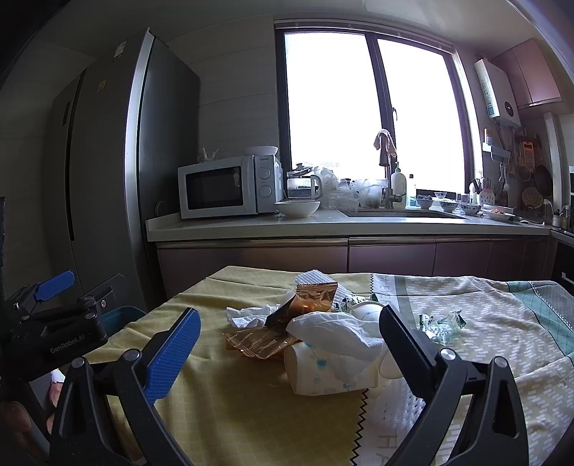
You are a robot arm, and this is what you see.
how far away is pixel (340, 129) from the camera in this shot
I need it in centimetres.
121.6 cm.

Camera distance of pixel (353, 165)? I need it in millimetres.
1261 mm.

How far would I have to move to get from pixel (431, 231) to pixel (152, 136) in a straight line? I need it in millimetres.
1168 mm.

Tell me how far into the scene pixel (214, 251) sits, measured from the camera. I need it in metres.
0.732 m.

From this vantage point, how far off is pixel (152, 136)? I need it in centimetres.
71.9 cm.

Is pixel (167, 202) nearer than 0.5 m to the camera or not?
No.

